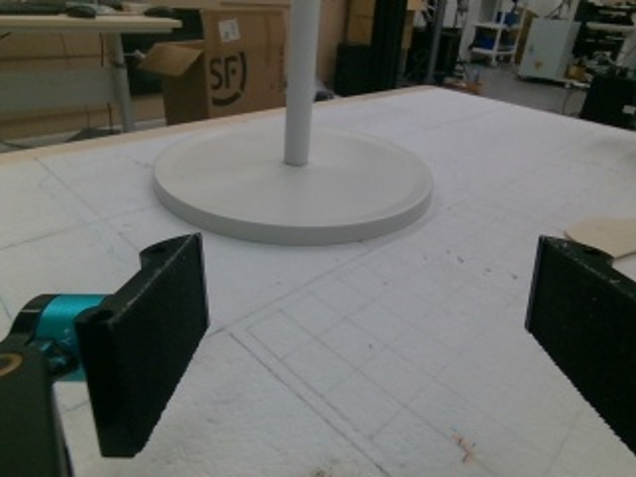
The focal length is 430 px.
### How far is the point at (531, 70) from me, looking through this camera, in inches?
172.1

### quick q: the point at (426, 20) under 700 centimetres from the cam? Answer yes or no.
yes

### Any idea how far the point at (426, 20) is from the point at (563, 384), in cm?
424.3

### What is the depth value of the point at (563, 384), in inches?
6.7

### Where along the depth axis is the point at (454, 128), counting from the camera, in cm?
51.4

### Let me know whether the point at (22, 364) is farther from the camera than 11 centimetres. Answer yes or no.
no

